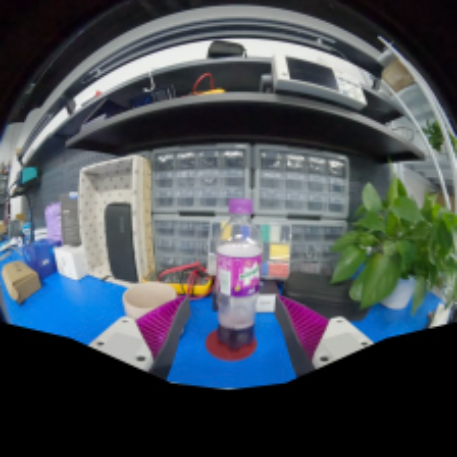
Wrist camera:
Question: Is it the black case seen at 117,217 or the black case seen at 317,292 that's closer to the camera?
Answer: the black case seen at 317,292

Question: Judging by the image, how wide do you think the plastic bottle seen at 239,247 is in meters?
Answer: 0.050 m

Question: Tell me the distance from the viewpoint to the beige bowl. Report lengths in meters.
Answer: 0.283 m

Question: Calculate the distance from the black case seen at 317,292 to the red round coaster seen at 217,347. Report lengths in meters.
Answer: 0.216 m

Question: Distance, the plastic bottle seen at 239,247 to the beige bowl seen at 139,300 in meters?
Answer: 0.227 m

